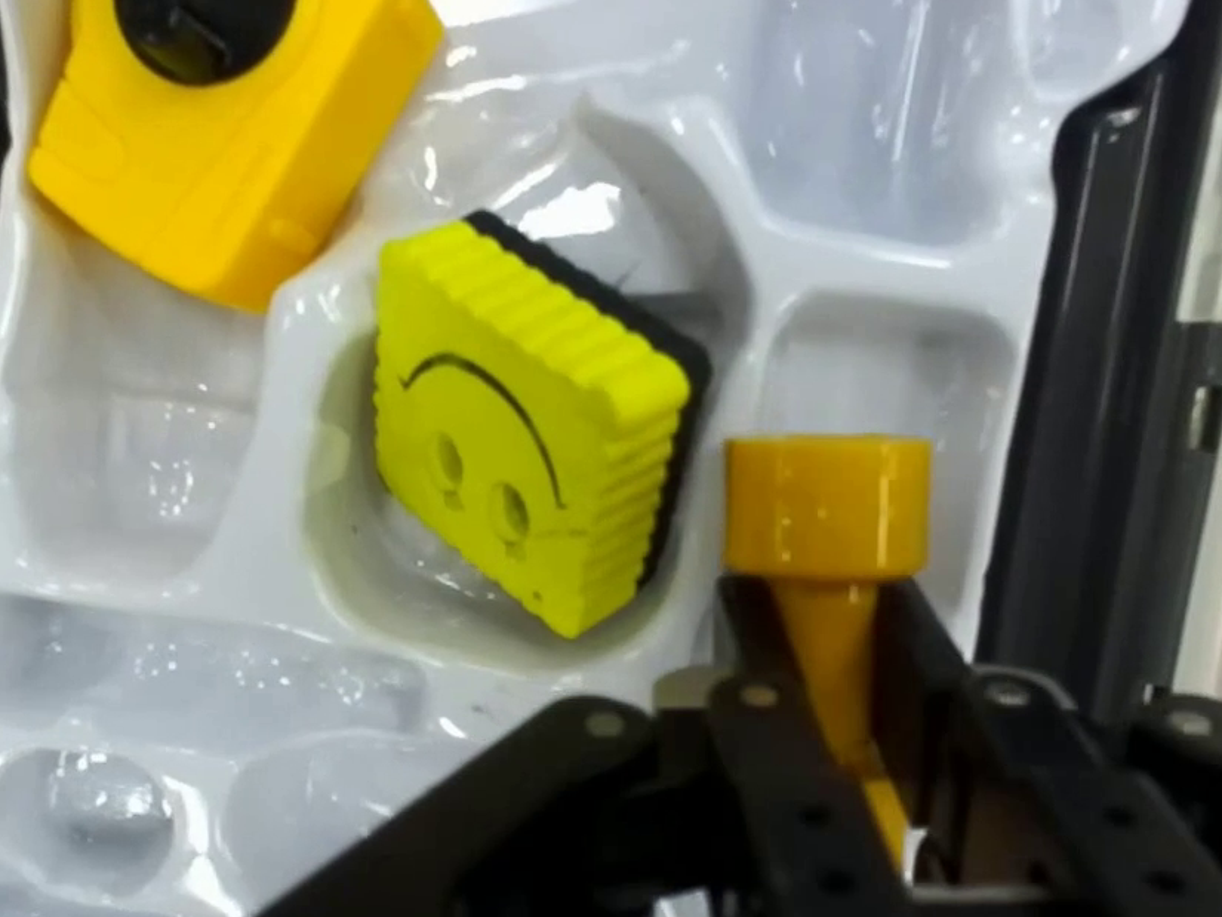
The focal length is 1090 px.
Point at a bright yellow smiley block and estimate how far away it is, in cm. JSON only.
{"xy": [523, 427], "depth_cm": 15.3}
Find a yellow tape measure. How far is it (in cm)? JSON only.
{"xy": [228, 145], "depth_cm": 16.3}
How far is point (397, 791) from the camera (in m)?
0.184
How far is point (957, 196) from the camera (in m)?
0.176
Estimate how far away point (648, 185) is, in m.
0.177
